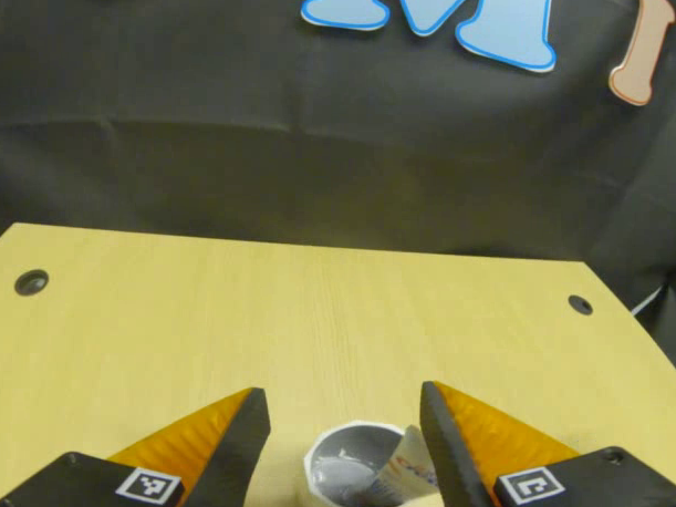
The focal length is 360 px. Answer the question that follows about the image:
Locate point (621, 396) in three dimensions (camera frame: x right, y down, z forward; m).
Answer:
(0.360, 0.215, 0.303)

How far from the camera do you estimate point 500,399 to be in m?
0.30

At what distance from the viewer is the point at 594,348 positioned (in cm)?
37.7

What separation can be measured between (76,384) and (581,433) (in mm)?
497

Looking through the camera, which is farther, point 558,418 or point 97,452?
point 558,418

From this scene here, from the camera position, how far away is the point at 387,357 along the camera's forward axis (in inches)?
13.09

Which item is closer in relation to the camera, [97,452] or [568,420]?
[97,452]

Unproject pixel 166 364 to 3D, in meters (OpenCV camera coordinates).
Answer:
(-0.153, 0.114, 0.272)

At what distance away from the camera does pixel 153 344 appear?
0.938 ft

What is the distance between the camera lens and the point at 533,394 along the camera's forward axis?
1.007 ft

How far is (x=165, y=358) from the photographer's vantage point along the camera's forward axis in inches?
10.92

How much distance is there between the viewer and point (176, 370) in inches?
10.66

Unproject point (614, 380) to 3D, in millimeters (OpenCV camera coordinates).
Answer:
(363, 196, 327)

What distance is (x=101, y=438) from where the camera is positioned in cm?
19.1

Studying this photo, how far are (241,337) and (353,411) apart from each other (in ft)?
0.43

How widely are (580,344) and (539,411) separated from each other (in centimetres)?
15.8

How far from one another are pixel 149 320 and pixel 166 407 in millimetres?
109

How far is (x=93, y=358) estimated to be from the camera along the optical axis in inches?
9.94

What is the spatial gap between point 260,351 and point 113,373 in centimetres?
14.2

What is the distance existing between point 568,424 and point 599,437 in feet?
0.17
